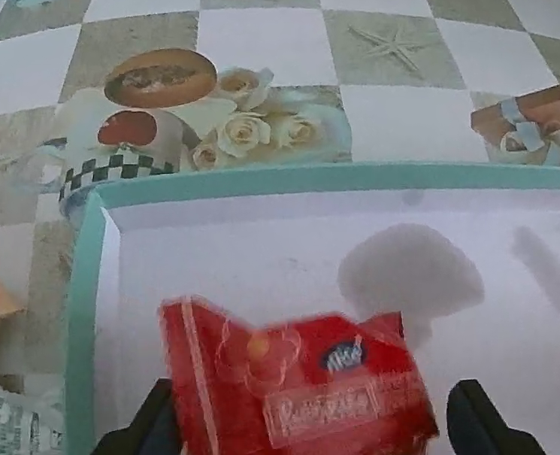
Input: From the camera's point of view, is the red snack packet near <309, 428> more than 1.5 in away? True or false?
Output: true
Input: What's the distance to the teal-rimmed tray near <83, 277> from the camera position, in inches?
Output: Around 5.4 in.
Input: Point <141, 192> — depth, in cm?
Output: Depth: 15.0 cm.
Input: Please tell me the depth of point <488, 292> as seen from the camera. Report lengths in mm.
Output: It's about 165 mm away.
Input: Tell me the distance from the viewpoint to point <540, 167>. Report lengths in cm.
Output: The camera is 15.9 cm from point <540, 167>.
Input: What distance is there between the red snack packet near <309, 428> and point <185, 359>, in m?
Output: Straight line: 0.033 m.
